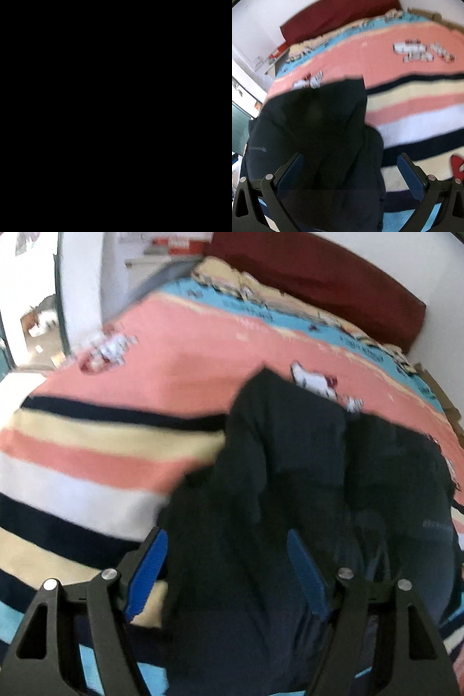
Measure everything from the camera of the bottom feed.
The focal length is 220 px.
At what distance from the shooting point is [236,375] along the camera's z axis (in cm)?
36.2

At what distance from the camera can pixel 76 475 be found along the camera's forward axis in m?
0.20

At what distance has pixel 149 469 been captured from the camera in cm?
22.7

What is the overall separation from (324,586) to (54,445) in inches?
11.89

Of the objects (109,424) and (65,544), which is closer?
(65,544)

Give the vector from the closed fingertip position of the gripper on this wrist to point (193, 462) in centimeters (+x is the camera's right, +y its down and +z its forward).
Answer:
(-3.8, -4.1, 11.1)

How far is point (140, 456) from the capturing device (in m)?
0.23

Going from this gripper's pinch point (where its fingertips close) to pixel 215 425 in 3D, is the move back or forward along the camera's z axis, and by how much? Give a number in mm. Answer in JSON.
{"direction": "forward", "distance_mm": 147}

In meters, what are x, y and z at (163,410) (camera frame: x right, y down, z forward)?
(-0.091, -0.073, 0.279)

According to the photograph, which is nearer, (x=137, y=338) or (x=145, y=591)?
(x=145, y=591)

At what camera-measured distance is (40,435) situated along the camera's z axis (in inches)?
8.26

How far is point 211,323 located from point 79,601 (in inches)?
24.74

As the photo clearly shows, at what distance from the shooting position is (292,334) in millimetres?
604

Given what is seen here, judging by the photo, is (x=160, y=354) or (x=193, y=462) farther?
(x=160, y=354)

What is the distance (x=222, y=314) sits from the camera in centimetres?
57.4

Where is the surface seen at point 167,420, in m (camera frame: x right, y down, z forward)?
(-0.083, -0.056, 0.269)

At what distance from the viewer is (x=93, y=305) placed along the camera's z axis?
64.6 centimetres

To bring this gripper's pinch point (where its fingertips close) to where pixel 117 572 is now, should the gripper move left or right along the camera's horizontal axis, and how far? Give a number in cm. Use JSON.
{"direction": "left", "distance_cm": 4.0}

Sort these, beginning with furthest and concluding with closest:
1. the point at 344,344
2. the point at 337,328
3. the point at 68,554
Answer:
the point at 337,328 → the point at 344,344 → the point at 68,554

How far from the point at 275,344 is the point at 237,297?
484 millimetres

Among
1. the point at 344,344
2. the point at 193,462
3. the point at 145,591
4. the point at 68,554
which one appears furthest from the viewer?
the point at 344,344

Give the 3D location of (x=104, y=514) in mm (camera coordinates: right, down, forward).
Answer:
(-128, 50, 188)

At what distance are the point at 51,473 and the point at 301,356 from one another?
584 mm

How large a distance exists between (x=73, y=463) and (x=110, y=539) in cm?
10.4

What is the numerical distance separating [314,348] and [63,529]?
73.4 centimetres

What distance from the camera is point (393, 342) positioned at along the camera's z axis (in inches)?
40.47

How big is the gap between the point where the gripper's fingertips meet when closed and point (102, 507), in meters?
0.14
